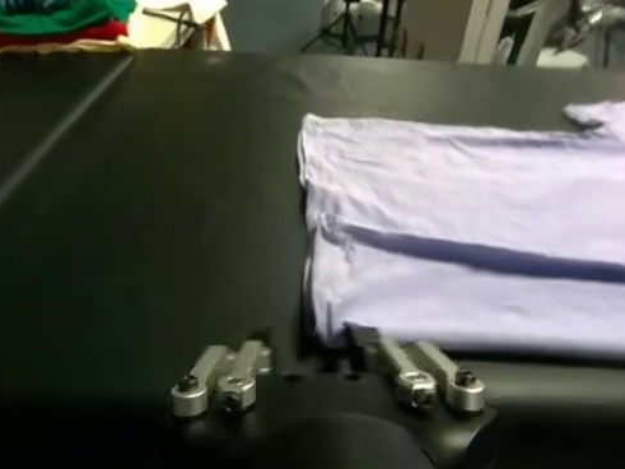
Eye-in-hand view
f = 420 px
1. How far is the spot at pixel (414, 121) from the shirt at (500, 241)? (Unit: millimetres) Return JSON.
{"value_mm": 235}
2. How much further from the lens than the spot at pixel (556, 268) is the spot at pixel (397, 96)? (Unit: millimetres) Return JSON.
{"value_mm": 259}
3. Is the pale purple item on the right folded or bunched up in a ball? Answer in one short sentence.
It is folded.
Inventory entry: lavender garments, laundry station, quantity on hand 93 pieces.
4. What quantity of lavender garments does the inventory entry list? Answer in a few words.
93 pieces
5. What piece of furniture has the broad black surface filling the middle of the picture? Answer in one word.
Table
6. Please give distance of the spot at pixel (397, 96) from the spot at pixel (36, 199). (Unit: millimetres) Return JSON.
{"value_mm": 431}
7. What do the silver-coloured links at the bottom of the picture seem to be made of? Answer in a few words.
Metal
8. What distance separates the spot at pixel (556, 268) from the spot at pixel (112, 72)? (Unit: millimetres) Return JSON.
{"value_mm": 579}
